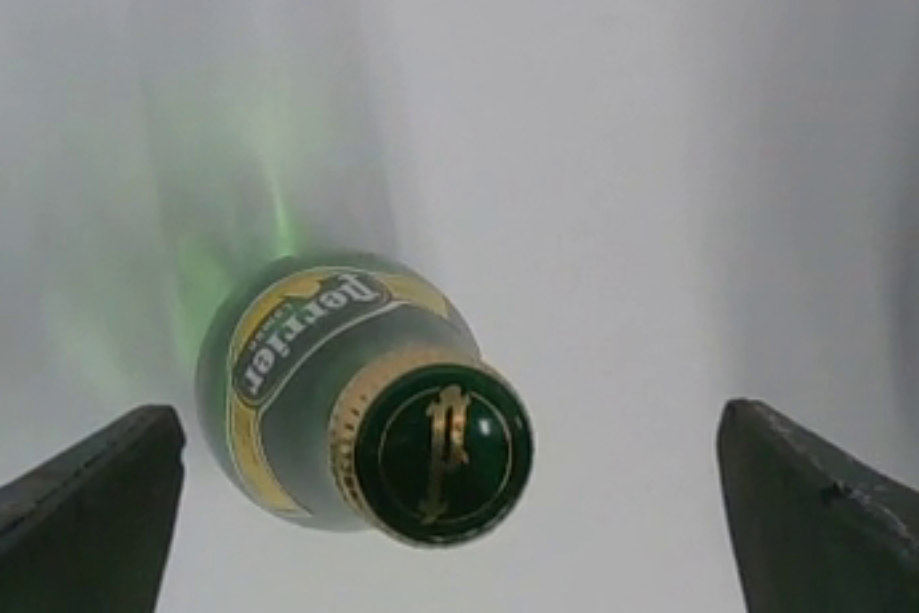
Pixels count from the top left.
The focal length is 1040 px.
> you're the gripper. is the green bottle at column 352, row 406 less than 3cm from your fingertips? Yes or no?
yes
